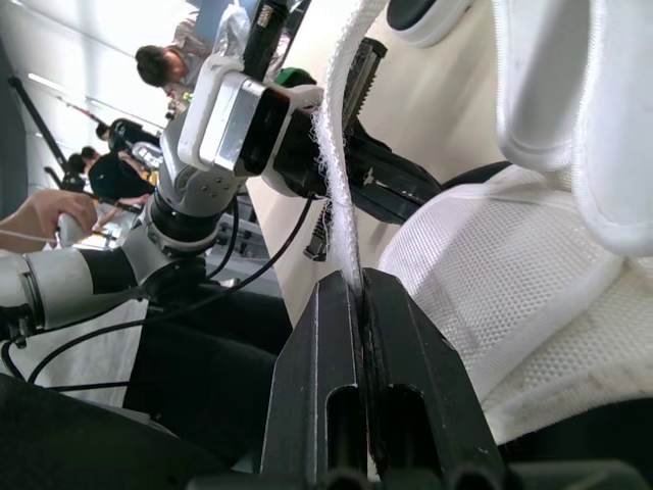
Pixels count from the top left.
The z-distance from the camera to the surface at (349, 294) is 79mm.
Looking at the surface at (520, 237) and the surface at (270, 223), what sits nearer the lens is the surface at (520, 237).
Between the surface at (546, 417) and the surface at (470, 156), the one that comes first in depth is the surface at (546, 417).
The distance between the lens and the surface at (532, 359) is 93mm.
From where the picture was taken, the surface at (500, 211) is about 131mm away.
